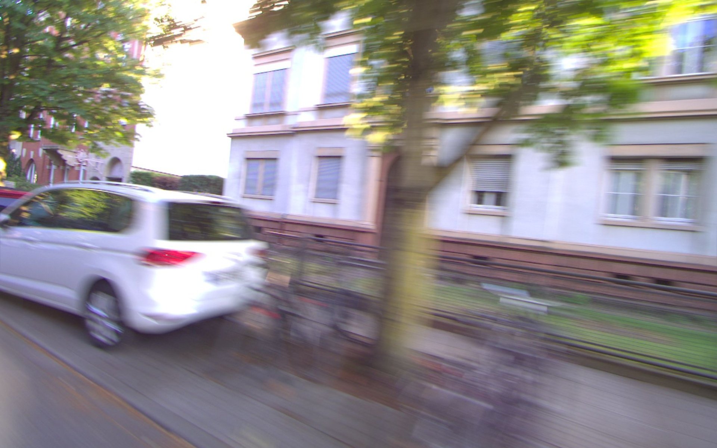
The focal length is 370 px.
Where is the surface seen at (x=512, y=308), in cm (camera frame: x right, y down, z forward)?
(309, 145, 746)

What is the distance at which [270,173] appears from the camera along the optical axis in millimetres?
15894

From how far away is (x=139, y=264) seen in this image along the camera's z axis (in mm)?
3597

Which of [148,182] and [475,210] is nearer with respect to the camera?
[475,210]

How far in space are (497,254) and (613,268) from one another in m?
2.78

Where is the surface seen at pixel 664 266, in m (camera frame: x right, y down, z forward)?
(7.25, 0.74, 8.79)

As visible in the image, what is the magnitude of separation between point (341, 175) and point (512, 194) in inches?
233

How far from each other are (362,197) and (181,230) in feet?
29.4

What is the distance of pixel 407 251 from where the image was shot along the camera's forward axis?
354 centimetres

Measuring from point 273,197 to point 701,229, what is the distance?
1362 cm

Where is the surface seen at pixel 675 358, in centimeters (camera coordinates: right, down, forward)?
(419, 158, 489)

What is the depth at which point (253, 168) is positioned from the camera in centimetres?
1641

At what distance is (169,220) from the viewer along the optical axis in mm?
3792

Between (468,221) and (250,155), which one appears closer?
(468,221)

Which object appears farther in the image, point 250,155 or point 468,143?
point 250,155

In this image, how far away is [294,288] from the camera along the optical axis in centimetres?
700

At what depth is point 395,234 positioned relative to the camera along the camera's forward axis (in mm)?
3565

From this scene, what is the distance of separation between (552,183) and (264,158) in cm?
1126

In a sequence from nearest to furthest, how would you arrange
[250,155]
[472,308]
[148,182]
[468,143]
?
[468,143], [472,308], [250,155], [148,182]

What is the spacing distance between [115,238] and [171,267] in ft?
2.25

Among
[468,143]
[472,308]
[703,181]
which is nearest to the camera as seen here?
[468,143]

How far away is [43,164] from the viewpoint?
27.8 meters

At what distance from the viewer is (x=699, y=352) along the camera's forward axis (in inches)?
210
